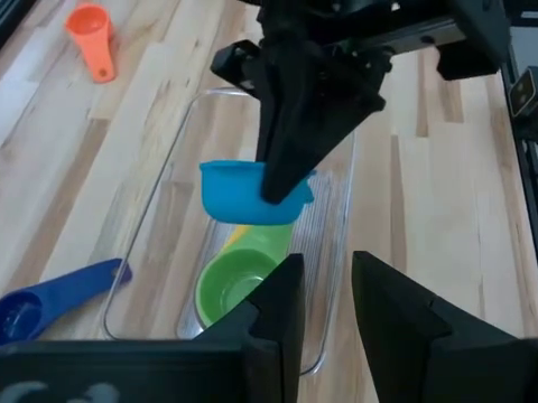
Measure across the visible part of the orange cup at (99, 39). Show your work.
Real size ≈ 5.2 cm
Edge pixels: (81, 50), (113, 32)
Size in pixels = √((113 - 81)² + (50 - 32)²) = 37 px
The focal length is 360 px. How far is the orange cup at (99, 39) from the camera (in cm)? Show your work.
Distance from the camera = focal length · real size / size in pixels = 360 · 5.2 / 37 = 50.6 cm
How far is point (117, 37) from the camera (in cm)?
55.1
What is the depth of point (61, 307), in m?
0.34
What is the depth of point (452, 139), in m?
0.43
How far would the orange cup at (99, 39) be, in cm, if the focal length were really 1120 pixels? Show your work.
Distance from the camera = focal length · real size / size in pixels = 1120 · 5.2 / 37 = 157.4 cm
